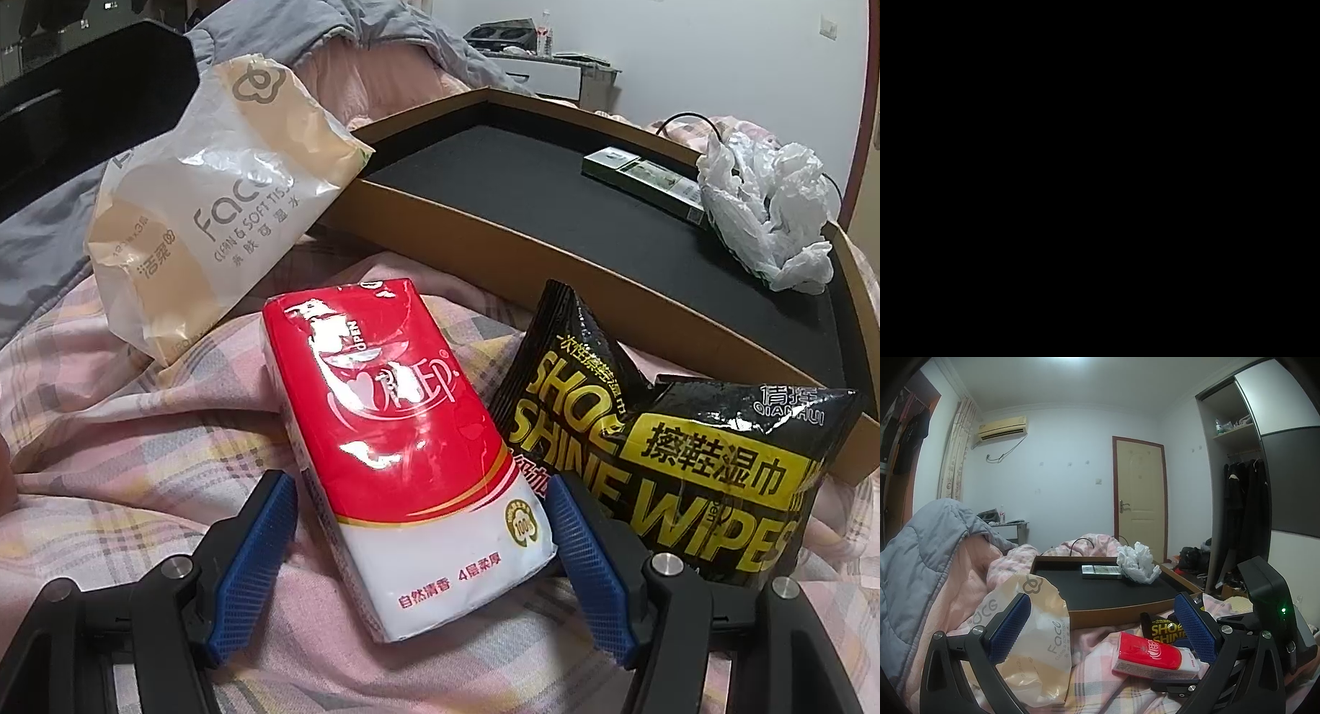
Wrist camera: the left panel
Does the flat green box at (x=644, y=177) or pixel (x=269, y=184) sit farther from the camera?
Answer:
flat green box at (x=644, y=177)
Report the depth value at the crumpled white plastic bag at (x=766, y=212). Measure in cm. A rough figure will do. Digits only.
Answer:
19
